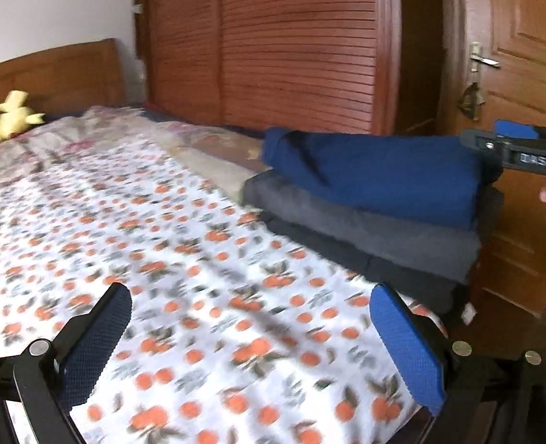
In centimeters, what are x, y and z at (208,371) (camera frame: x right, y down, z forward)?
(-6.8, 16.5, 28.7)

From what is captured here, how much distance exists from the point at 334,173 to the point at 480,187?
200 mm

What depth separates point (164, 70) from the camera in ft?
4.566

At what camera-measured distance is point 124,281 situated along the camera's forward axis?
0.424m

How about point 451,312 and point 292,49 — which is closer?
point 451,312

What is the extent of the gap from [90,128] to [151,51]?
0.599 meters

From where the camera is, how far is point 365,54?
64.8 centimetres

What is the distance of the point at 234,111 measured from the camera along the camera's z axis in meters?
1.105

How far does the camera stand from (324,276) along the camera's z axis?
16.75 inches

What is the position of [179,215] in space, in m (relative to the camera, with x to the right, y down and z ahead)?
(-0.199, -0.012, 0.602)

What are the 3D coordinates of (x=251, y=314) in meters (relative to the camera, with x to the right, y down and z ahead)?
(-0.026, 0.122, 0.372)

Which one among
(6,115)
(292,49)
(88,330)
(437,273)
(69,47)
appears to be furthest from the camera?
(69,47)

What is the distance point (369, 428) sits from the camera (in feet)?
0.749

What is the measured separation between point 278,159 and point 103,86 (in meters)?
1.789

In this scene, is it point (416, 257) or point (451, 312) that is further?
point (451, 312)

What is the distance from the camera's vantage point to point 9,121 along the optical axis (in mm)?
1061

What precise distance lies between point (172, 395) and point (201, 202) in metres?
0.439

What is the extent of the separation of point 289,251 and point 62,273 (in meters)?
0.413

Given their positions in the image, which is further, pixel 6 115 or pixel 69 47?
pixel 69 47

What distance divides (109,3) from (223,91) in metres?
1.388

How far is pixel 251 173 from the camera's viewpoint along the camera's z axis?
2.306 feet

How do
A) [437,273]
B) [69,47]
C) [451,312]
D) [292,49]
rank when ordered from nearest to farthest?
[437,273] < [451,312] < [292,49] < [69,47]

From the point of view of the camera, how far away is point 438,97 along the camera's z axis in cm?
98.1
